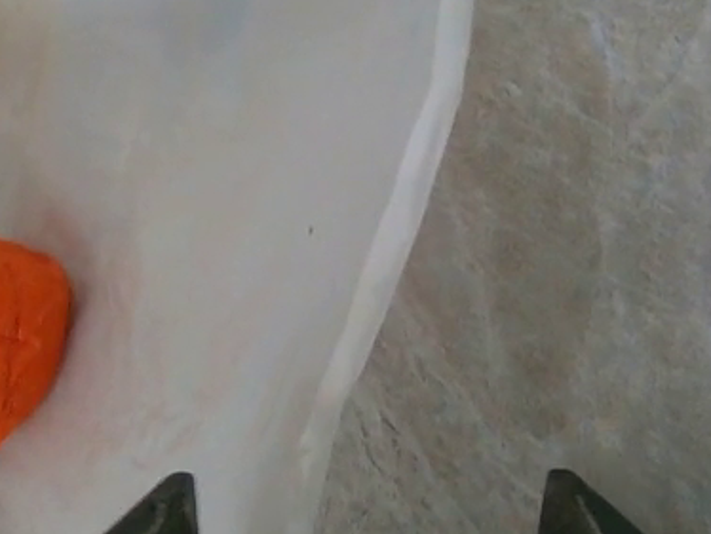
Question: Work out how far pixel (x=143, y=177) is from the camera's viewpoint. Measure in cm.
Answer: Around 17.2 cm

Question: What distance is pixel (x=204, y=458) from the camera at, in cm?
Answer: Around 14.9 cm

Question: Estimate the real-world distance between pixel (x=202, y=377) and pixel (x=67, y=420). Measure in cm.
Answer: Around 4.6 cm

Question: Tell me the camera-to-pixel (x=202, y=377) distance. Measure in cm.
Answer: Around 15.3 cm

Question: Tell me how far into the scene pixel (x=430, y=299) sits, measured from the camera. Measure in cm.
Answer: Around 12.4 cm

